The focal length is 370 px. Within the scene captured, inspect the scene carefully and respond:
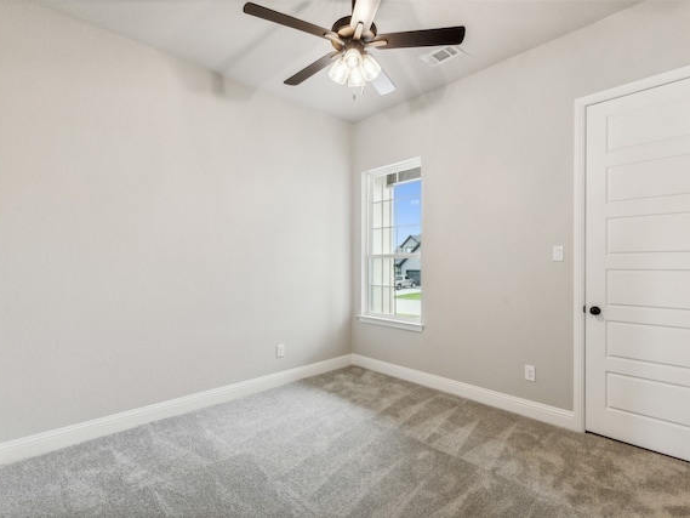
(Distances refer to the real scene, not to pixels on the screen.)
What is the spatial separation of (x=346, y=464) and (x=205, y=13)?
301 cm

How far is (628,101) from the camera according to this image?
2.39 m

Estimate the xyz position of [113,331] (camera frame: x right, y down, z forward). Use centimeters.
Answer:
(-165, 52, 268)

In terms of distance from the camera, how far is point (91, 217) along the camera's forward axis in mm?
2587

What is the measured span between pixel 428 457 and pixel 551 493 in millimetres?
663

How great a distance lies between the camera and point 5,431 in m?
2.28

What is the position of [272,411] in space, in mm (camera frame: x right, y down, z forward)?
(-583, 1228, 2988)

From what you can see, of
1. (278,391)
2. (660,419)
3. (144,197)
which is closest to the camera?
(660,419)

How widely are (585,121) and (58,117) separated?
3563 mm

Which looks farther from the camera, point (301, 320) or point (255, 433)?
point (301, 320)

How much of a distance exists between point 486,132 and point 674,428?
7.91 ft

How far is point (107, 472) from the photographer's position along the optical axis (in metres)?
2.17

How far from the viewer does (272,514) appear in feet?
5.96

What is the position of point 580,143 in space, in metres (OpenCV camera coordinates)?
(1.66, -0.81, 2.58)

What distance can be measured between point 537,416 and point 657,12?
2.80 metres

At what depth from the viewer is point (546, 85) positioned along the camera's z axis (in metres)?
2.74

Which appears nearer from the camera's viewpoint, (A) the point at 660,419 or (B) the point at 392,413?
(A) the point at 660,419

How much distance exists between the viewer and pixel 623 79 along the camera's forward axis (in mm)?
2396

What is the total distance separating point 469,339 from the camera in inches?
126

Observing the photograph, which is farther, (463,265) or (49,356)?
(463,265)

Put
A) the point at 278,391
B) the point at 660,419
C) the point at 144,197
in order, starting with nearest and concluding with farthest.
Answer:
the point at 660,419 → the point at 144,197 → the point at 278,391

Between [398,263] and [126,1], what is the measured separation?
10.1 ft

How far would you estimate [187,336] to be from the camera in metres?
3.03
